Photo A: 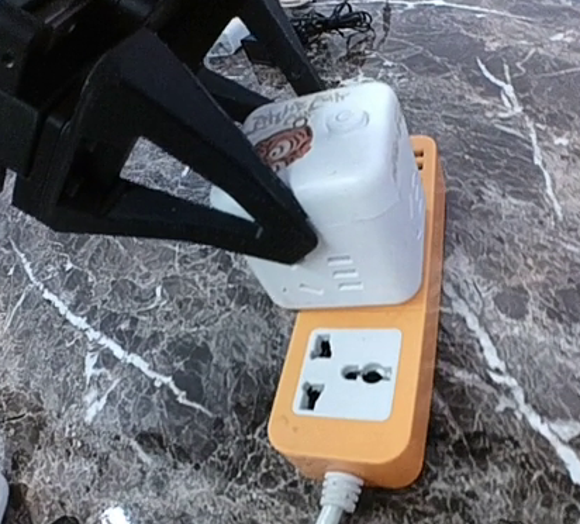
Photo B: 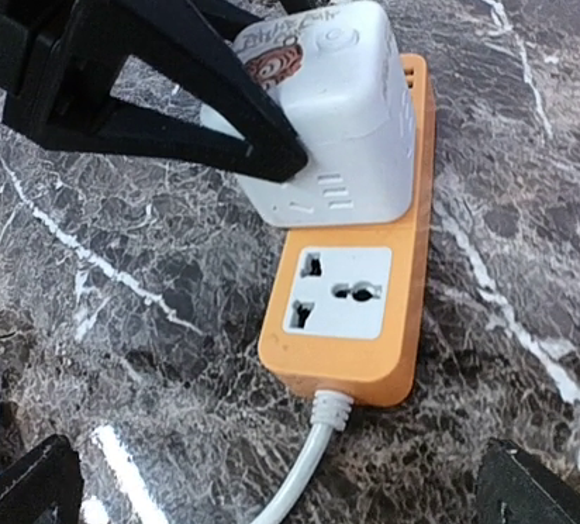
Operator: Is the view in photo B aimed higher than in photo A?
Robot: no
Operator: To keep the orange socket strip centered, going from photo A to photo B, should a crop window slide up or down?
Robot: up
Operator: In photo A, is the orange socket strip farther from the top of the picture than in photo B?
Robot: yes
